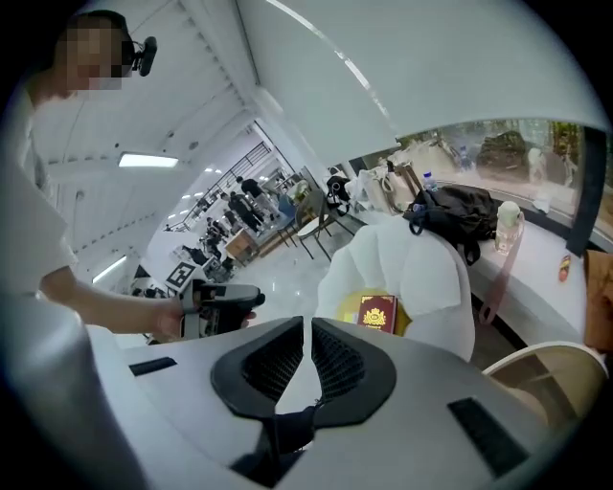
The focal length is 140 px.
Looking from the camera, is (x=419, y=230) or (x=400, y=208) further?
(x=400, y=208)

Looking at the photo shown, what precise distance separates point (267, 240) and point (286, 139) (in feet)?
7.330

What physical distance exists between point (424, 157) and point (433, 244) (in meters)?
0.809

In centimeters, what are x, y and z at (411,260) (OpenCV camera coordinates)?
(34.8, 4.5, 42.9)

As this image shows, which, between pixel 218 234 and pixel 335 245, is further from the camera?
pixel 218 234

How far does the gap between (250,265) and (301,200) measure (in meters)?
2.026

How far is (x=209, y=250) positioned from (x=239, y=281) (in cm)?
167.1

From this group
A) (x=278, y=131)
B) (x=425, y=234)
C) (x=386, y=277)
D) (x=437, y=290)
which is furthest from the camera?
(x=278, y=131)

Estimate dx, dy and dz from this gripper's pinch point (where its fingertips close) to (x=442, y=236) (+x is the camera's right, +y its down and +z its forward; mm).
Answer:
(410, -85, 239)

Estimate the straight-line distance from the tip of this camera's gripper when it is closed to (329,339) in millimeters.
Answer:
32

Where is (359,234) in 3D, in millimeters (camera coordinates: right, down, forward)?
(286, -70, 779)

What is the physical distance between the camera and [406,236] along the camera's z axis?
457mm

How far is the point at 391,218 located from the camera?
566mm

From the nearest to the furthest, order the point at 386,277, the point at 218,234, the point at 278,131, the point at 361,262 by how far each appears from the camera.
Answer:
the point at 386,277, the point at 361,262, the point at 278,131, the point at 218,234

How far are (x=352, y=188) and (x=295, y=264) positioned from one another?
4.106 feet

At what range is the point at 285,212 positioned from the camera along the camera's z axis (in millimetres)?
2503

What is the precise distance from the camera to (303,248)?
2.253m

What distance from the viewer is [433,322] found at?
30.4cm

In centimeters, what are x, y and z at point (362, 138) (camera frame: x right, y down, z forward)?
(38.6, -77.9, 85.5)

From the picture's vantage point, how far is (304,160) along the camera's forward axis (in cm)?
216.0

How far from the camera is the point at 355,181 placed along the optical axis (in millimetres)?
1314

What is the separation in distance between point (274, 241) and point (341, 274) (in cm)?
256.3

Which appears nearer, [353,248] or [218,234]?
[353,248]

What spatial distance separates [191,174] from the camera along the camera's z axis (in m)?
2.672

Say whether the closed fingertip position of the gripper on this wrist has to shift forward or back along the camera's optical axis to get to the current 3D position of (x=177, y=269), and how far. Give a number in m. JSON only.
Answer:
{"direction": "forward", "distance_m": 0.122}

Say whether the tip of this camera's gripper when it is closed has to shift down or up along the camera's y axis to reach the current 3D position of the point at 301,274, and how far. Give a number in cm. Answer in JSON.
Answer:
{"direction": "down", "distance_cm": 27.7}

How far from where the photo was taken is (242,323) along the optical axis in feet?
0.811
